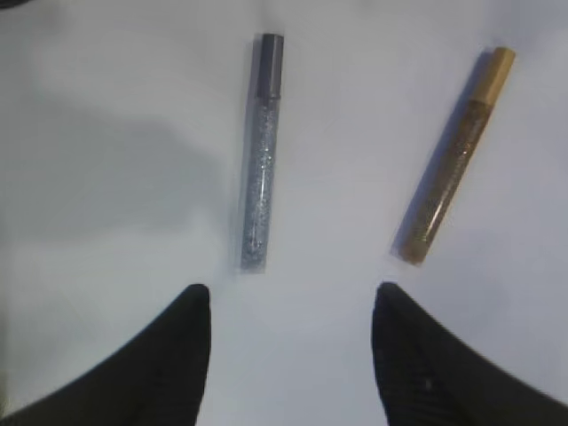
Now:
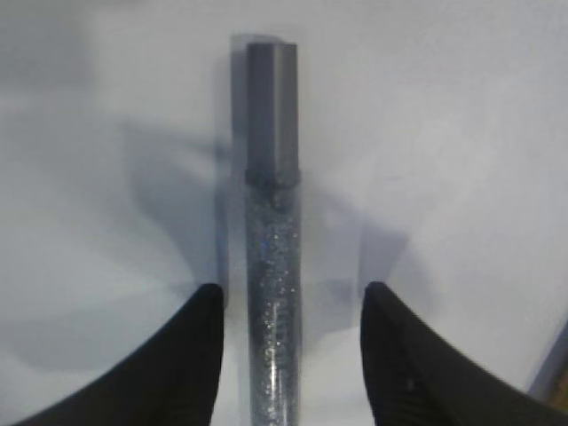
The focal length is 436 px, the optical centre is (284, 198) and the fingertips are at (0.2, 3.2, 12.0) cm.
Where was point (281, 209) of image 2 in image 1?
[271, 108]
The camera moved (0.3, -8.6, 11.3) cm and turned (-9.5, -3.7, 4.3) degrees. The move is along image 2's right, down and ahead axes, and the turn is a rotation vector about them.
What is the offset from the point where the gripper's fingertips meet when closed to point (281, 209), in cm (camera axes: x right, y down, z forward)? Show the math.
Match in image 1: (271, 108)
Lens distortion: small
Corrected for the turn = (271, 108) rotated by (9.5, 3.7, -4.3) degrees = (289, 30)
Disparity in y = 30 - 209 = -179 px
Pixels from centre = 30 - 198 = -168 px
Depth = (focal length · move down - pixels from centre · move ahead) / disparity = (436 · (-8.6) - (-168) · 11.3) / (-179) = (-3749.6 - (-1898.4)) / (-179) = -1851.2 / (-179) = 10.3 cm
Right of the camera = (x - centre x) · depth / focal length = (281 - 284) · 10.3 / 436 = -0.1 cm
Down from the camera = (y - centre y) · depth / focal length = (209 - 198) · 10.3 / 436 = 0.3 cm
From the fingertips = (right, down, depth) - fingertips = (-0.1, 0.3, 10.3) - (0.2, 3.2, 12.0) = (-0.3, -2.9, -1.7) cm
Between the fingers? no
